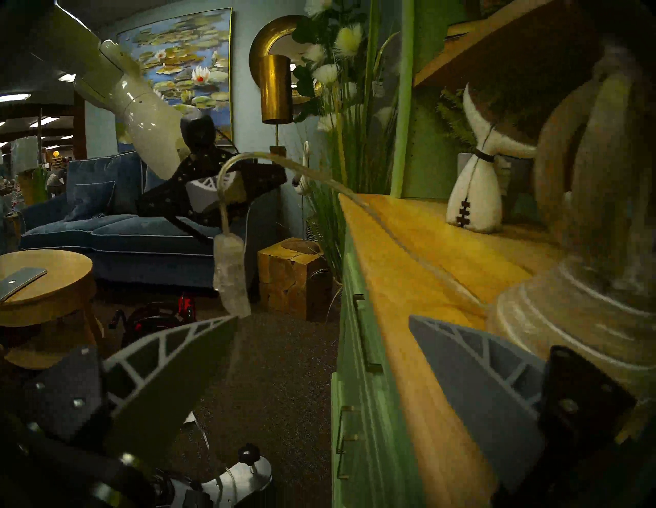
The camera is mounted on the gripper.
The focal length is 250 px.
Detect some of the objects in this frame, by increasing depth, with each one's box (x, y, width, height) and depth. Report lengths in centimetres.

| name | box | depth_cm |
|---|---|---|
| green wooden cabinet | [331, 233, 94, 275] | 25.2 |
| white whale tail figurine | [446, 84, 90, 149] | 37.6 |
| white flower plant | [292, 0, 106, 282] | 100.6 |
| blue sofa | [20, 152, 257, 136] | 137.6 |
| wooden cube stool | [258, 238, 75, 82] | 141.0 |
| brass lamp | [259, 55, 34, 102] | 151.8 |
| blue pillow | [64, 181, 52, 41] | 175.9 |
| water lily painting | [117, 8, 115, 143] | 187.9 |
| blue pillow | [144, 168, 23, 25] | 188.6 |

